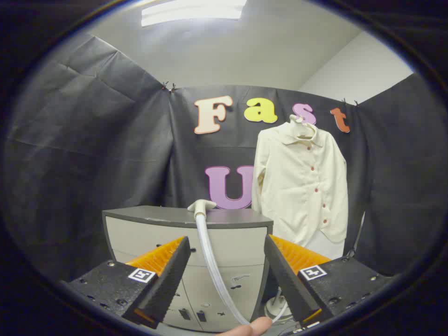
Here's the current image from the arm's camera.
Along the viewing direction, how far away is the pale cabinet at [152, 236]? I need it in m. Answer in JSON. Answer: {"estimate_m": 0.336}
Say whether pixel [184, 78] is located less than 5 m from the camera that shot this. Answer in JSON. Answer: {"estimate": true}
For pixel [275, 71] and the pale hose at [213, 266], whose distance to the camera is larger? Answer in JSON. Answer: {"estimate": "pixel [275, 71]"}
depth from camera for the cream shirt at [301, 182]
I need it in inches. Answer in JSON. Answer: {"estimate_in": 20.4}
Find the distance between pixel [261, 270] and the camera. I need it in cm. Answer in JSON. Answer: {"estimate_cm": 32.3}
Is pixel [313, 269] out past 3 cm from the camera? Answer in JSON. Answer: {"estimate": true}
